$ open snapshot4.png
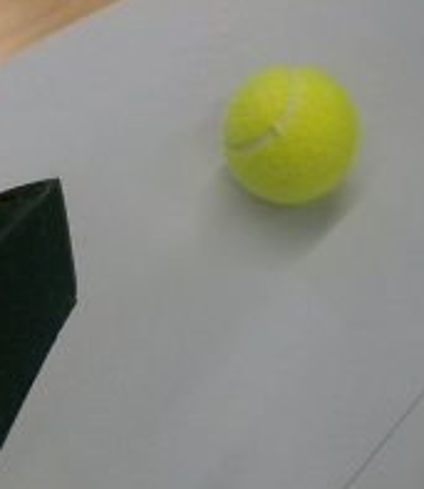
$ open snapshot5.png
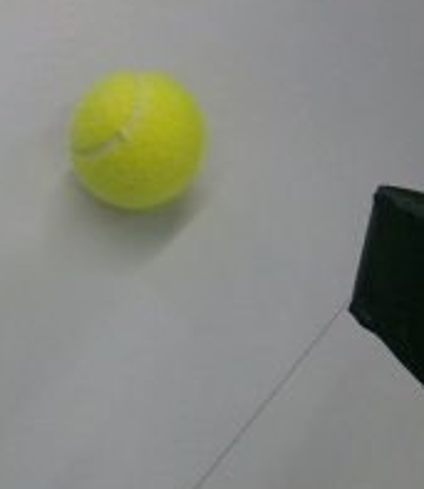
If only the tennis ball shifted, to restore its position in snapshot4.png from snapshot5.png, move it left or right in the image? Right
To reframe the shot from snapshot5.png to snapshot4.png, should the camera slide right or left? Left
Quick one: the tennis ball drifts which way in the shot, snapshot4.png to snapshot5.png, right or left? Left
